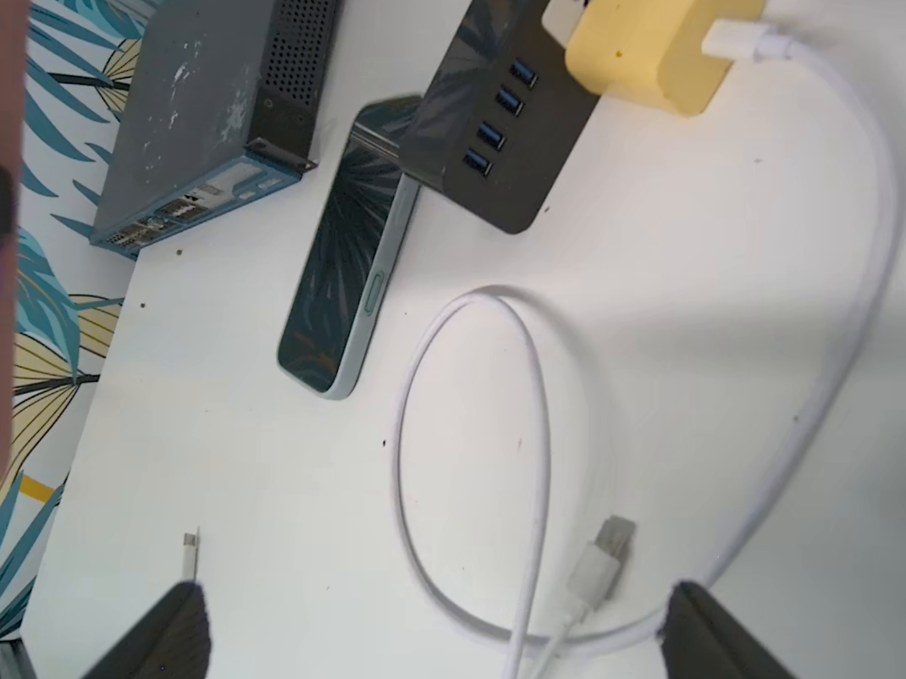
Compute the up-down displacement of the yellow charger located at (x=661, y=30) from the gripper's pointing axis in the end effector's frame. Say it as you would aloud.
Answer: up: three inches
Is the teal phone located at (x=345, y=278) less than 4 inches from where the fingers end?
Answer: nope
lateral delta fingertips to the black power strip located at (x=522, y=77)
Say it as you would aloud.
Answer: right: one inch
Does pointing the jaws straight at the black power strip located at (x=522, y=77) require an upward or a downward shift in the gripper camera image?
Answer: up
2 inches forward along the gripper axis — would that still leave it short of the black power strip located at (x=522, y=77)?
Answer: yep
